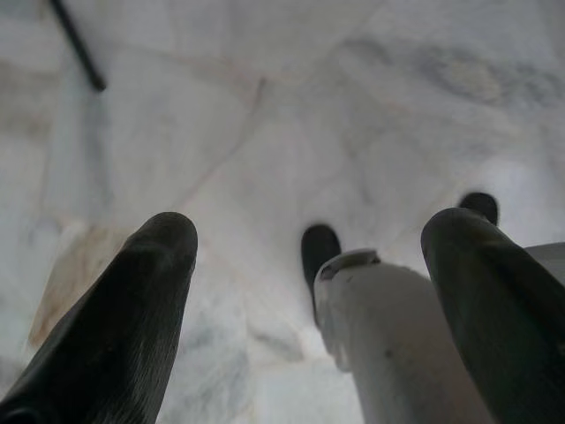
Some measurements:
Report the point-to-point distance between the spot at pixel [331, 45] and the spot at pixel [276, 182].
A: 240 millimeters B: 486 millimeters C: 118 millimeters
A
I'd like the distance from the camera to the spot at pixel [276, 182].
A: 605 millimeters B: 1220 millimeters
A
is the camera less than 300 millimeters away from the spot at pixel [472, 83]
A: No B: Yes
A
